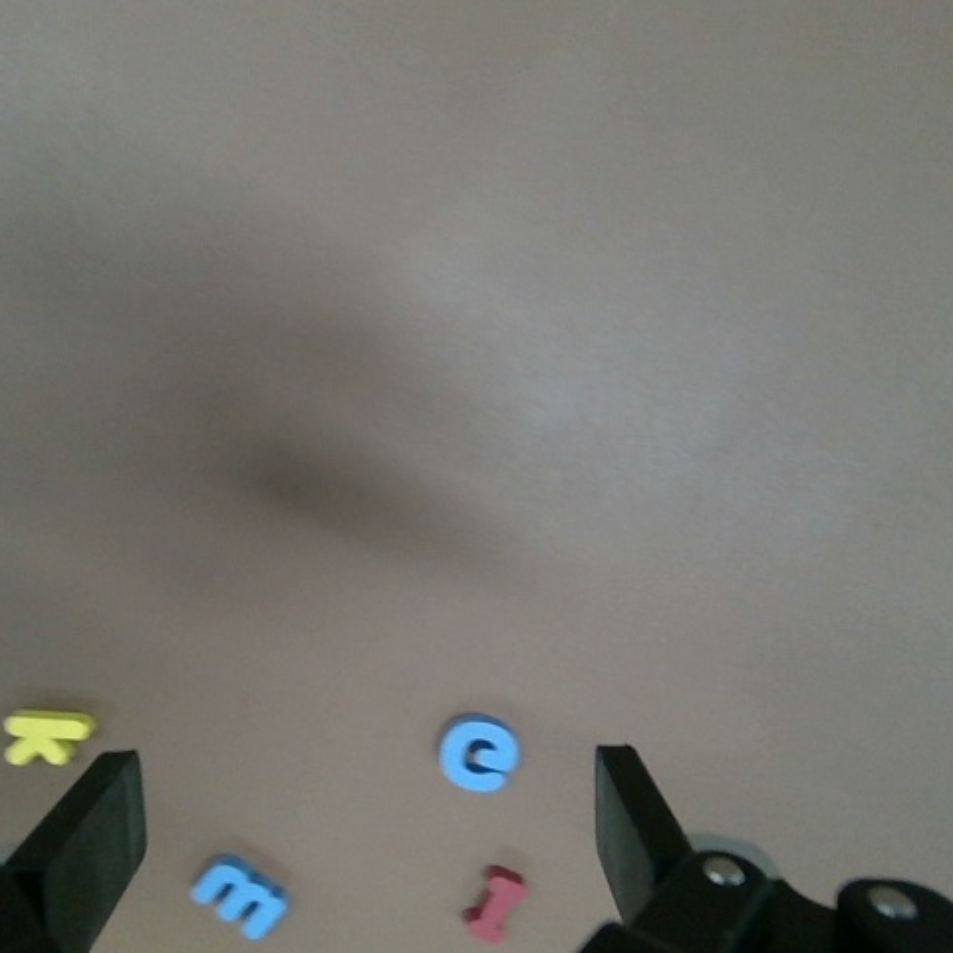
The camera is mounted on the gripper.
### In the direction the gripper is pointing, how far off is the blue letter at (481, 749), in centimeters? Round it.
15

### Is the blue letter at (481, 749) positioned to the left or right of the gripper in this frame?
right

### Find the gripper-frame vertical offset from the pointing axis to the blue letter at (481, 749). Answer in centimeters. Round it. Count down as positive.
7

